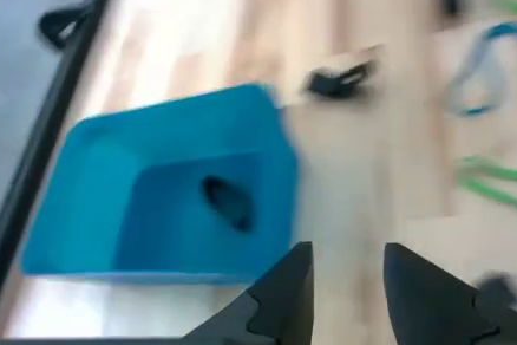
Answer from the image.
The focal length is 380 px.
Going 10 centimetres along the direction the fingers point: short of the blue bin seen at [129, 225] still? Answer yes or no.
Yes

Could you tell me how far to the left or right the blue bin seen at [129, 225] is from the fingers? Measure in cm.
17.3 centimetres to the left

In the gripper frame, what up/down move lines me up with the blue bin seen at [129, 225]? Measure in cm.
8.5 centimetres down

